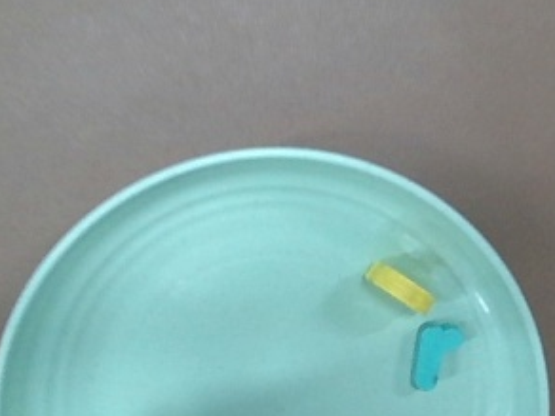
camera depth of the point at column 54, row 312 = 26 cm
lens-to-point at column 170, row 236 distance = 27 cm
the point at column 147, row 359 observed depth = 27 cm
